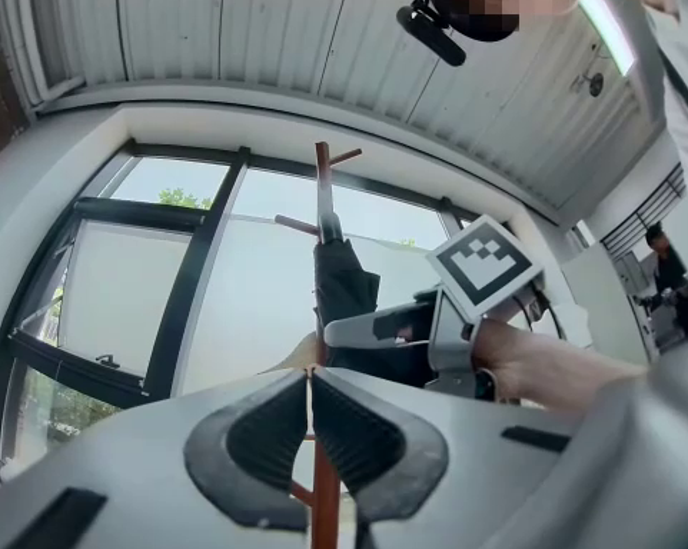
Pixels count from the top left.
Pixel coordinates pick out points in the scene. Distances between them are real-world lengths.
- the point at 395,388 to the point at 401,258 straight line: 1.298 meters.
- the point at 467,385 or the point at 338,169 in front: The point at 467,385.
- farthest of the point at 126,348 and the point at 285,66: The point at 285,66.
